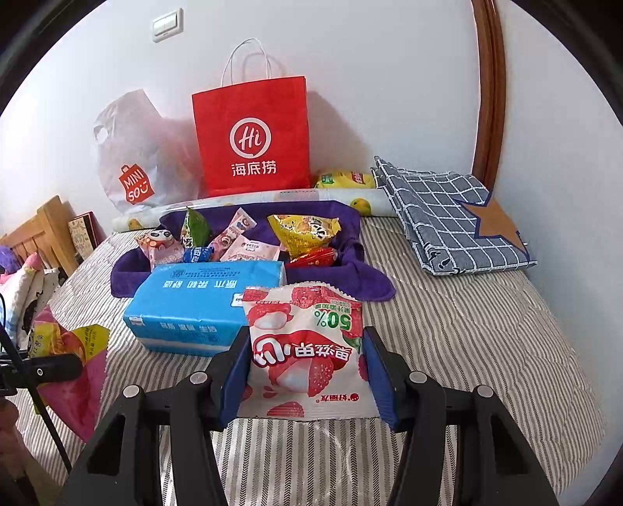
Quick one: depth of the purple towel nest at x=362, y=273? Tell me briefly.
Around 25.9 cm.
Is the strawberry gummy pack at x=307, y=346 or the spot at pixel x=328, y=294 the nearer one? Tell me briefly.
That's the strawberry gummy pack at x=307, y=346.
Give the depth of the striped bed at x=467, y=342 relative to the camera. Tell me briefly.
20.4 cm.
Not the pixel distance, the real one: how far is the strawberry gummy pack at x=307, y=346 from the purple towel nest at x=362, y=273? Tell me briefly.
I'd say 17.1 cm.
Which of the two, the spot at pixel x=217, y=445 or the spot at pixel x=114, y=161, is further from the camera? Tell me briefly.
Probably the spot at pixel x=114, y=161.
Measure the striped bed at x=467, y=342 to the spot at pixel x=217, y=445, straight line. Tell me briefly.
The distance is about 25.4 cm.
